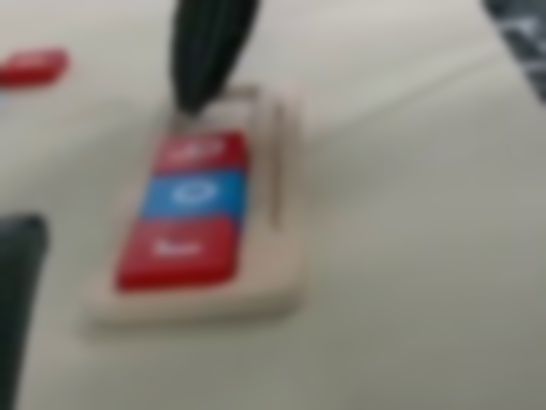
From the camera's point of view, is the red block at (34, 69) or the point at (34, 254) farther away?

red block at (34, 69)

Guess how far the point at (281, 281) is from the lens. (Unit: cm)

23.0

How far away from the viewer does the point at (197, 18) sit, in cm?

34.1

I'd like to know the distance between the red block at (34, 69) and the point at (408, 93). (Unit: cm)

19.6

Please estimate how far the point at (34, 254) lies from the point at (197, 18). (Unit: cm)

25.5

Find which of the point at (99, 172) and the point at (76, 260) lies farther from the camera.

point at (99, 172)

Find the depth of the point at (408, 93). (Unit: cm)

35.4

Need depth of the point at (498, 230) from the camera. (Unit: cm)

25.6

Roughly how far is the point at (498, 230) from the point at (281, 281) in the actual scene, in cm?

7.3

